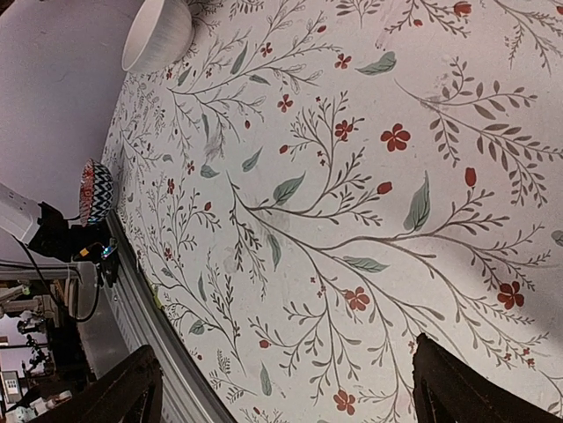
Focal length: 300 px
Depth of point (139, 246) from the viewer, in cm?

38.4

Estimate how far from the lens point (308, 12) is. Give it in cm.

20.4

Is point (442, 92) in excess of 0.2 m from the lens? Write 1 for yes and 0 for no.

0

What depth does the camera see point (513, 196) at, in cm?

11.5

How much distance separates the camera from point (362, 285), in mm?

167

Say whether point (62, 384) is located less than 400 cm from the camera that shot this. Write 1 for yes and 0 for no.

1

